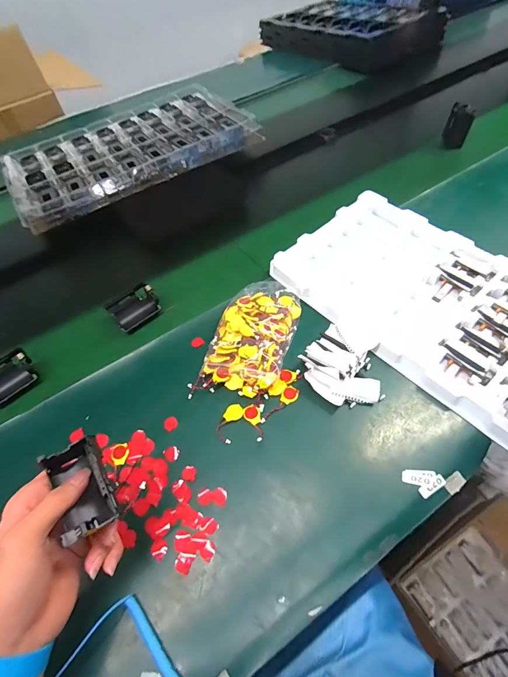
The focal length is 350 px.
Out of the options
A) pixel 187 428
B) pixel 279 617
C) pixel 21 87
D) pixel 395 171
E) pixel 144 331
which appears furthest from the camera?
pixel 21 87

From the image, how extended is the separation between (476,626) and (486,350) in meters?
0.660

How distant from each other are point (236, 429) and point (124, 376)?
16.6 cm

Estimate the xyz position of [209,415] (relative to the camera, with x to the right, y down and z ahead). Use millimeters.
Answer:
(-53, 94, 419)

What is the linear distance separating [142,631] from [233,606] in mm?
82

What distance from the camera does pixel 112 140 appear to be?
77.1 centimetres

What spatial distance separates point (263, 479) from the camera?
0.378 metres

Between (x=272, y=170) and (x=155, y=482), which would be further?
(x=272, y=170)

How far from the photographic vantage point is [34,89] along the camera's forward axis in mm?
1035

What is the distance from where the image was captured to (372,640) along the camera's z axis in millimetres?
419

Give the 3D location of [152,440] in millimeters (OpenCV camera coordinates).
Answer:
(-121, 121, 410)

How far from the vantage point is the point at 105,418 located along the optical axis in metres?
0.432

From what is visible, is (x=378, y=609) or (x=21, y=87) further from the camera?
(x=21, y=87)

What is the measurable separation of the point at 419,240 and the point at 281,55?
1.019 m

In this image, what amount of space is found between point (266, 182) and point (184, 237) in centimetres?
23.1

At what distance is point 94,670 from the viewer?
0.300 metres

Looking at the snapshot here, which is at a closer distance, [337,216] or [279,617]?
[279,617]

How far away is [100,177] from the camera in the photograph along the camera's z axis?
0.685 m

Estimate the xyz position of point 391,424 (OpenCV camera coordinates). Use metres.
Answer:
(0.159, 0.099, 0.400)

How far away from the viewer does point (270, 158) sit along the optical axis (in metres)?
0.731

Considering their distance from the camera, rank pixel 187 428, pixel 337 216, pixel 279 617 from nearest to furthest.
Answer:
pixel 279 617
pixel 187 428
pixel 337 216

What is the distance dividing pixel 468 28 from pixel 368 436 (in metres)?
1.702

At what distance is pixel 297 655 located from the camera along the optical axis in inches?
17.69
